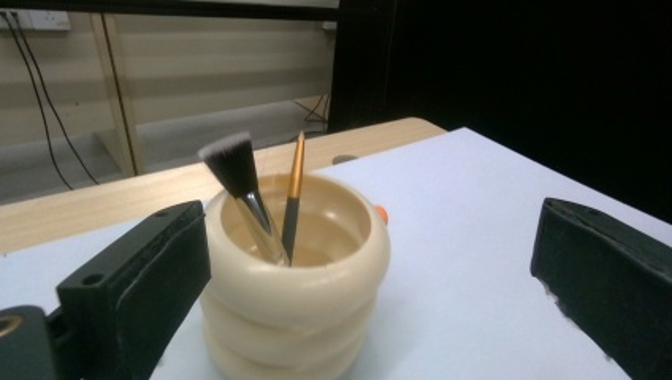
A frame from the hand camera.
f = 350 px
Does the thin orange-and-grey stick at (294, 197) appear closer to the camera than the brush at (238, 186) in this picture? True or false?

False.

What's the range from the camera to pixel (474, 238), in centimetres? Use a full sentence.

The range from the camera to pixel (474, 238) is 34.5 cm.

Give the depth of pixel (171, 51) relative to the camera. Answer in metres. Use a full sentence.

The distance from the camera to pixel (171, 51) is 1.265 m.

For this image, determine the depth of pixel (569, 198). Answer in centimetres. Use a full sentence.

Pixel (569, 198) sits 44.2 cm from the camera.

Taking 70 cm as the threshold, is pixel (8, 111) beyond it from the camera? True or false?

True.

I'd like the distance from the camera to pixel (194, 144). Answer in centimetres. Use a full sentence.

The camera sees pixel (194, 144) at a depth of 162.6 cm.

